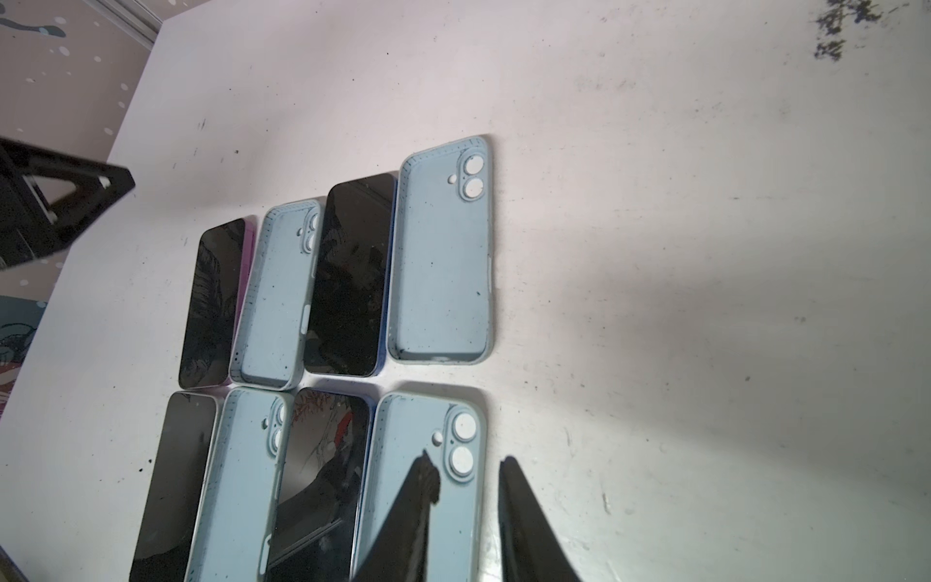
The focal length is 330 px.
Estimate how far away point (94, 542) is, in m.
0.300
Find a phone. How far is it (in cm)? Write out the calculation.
Pixel: (344, 342)
Edges: (342, 374), (355, 180)
Size in pixels = √((355 - 342)² + (374 - 180)²) = 194 px
Real size ≈ 14.9 cm
Distance = focal length · real size / size in pixels = 330 · 14.9 / 194 = 25.3 cm
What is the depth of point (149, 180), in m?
0.432
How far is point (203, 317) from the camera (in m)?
0.308
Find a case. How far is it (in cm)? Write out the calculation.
Pixel: (441, 261)
Edges: (439, 147), (439, 362)
Size in pixels = 362 - 147 = 215 px
Real size ≈ 15.5 cm
Distance = focal length · real size / size in pixels = 330 · 15.5 / 215 = 23.8 cm
